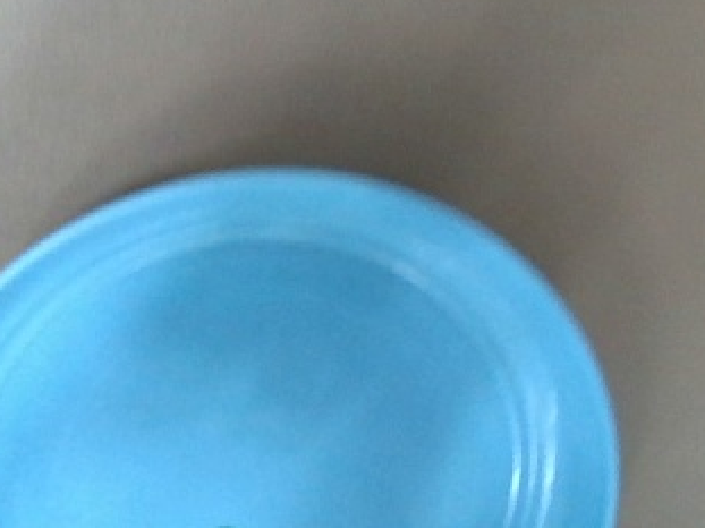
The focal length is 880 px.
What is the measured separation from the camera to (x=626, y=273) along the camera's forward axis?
265 millimetres

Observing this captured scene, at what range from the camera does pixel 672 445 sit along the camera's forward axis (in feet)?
0.93

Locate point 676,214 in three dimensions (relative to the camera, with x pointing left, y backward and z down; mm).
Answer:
(-93, -264, -14)

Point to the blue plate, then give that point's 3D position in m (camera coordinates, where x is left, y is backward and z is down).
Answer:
[282, 365], at (0.020, -0.242, 0.028)

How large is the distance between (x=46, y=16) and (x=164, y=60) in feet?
0.10

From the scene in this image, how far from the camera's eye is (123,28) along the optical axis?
8.59 inches

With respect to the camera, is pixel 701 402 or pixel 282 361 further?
pixel 701 402

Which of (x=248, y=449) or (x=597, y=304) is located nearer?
(x=248, y=449)

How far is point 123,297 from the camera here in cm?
22.5

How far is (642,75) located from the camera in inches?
9.91

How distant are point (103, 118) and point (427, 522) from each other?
148 millimetres

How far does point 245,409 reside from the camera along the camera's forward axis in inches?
9.54

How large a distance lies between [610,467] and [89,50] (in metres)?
0.18

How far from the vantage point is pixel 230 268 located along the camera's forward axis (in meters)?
0.23

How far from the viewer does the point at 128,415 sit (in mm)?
235

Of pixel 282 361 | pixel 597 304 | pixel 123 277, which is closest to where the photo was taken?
pixel 123 277

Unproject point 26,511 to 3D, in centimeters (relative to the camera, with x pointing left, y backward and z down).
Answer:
(9.0, -23.3, 6.8)

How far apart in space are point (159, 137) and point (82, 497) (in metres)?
0.10
